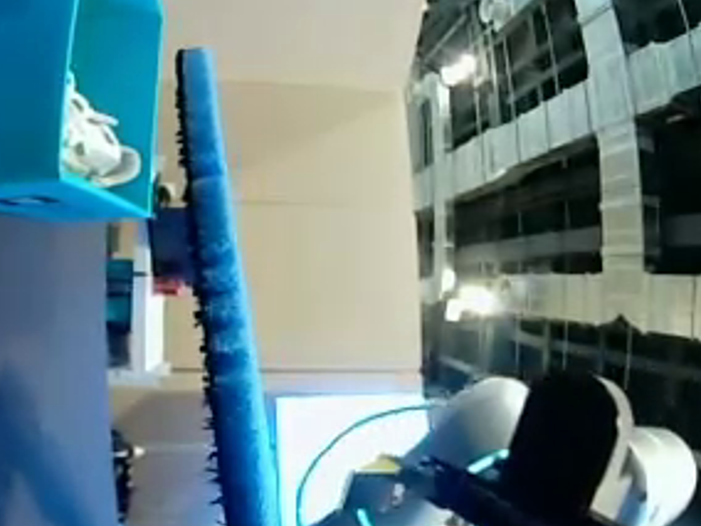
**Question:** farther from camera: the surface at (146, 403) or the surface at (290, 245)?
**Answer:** The surface at (290, 245).

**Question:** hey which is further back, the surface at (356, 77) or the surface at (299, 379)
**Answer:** The surface at (356, 77).

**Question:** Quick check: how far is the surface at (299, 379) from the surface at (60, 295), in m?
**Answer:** 1.77 m.

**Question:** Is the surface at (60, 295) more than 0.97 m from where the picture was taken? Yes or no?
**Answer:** No.

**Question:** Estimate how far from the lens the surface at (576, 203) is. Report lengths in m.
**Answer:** 5.56 m.

